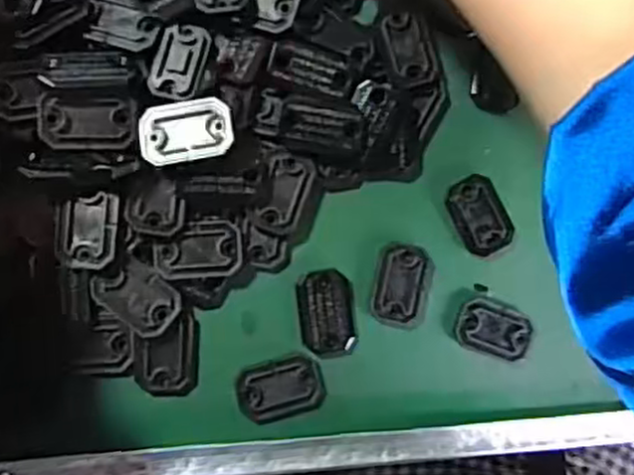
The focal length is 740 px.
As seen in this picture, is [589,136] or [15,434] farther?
[15,434]

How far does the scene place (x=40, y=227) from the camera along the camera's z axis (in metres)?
0.354

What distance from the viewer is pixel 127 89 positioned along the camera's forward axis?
340 mm

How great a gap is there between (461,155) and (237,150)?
119 millimetres

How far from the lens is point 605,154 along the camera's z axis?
0.260 meters

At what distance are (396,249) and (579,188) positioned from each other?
123 mm

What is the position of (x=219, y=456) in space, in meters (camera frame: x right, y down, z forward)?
(-0.049, 0.109, 0.371)

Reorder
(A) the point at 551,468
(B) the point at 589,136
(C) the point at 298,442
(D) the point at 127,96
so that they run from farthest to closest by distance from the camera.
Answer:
(A) the point at 551,468 → (C) the point at 298,442 → (D) the point at 127,96 → (B) the point at 589,136

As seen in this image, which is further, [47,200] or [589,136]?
[47,200]

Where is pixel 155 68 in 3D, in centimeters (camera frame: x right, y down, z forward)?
(-7.4, -7.8, 34.5)

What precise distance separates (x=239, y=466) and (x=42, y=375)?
4.14 inches

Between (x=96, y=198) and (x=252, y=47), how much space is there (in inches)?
4.05

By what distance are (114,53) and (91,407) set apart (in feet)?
0.554

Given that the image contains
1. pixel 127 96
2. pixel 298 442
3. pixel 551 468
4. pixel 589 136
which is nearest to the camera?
pixel 589 136

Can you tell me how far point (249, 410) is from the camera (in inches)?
14.58

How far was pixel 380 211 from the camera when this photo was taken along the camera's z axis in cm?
39.0

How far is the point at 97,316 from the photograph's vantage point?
1.178 ft

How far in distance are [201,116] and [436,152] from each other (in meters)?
0.125

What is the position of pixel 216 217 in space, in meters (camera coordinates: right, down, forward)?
(-0.049, -0.010, 0.365)

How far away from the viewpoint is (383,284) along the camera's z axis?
381 millimetres

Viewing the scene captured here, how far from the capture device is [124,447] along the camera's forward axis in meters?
0.363

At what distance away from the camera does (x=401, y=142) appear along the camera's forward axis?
376 millimetres

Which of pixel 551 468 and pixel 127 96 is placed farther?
pixel 551 468
